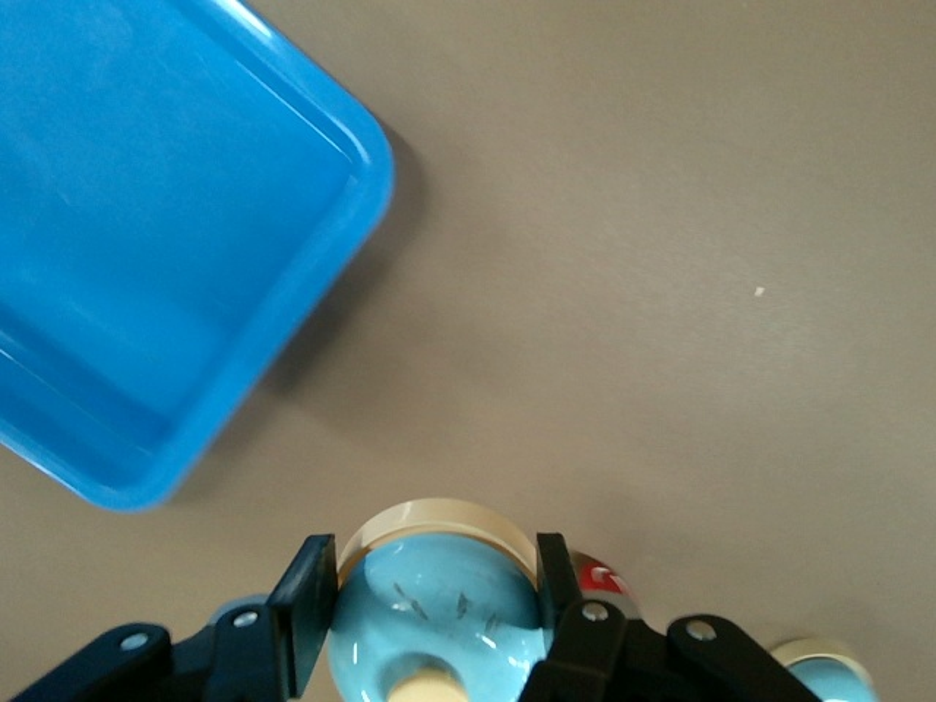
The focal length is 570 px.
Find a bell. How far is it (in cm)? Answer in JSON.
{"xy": [432, 607], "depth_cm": 13.3}
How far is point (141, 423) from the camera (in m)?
0.329
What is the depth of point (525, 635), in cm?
13.8
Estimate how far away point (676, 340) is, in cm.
30.6
